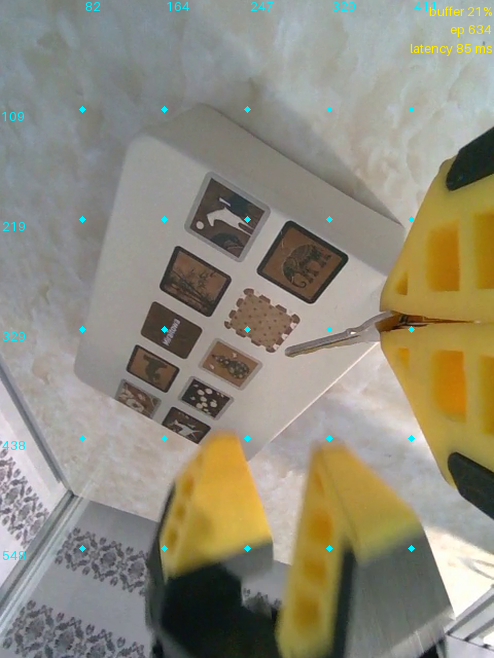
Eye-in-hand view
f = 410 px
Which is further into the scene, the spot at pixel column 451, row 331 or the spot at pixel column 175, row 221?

The spot at pixel column 175, row 221.

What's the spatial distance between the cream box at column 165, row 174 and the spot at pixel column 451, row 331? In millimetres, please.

About 189 mm.

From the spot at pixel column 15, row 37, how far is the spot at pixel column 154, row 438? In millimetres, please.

About 455 mm.

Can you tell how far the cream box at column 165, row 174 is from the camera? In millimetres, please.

About 215 mm.

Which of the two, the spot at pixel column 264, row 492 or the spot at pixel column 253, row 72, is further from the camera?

The spot at pixel column 264, row 492.

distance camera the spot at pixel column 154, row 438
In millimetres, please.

About 562 mm.

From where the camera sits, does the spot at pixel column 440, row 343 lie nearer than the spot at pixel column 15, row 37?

Yes.

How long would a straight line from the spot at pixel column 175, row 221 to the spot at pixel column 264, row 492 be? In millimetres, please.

About 451 mm.

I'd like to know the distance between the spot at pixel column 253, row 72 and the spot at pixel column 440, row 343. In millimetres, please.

About 245 mm.

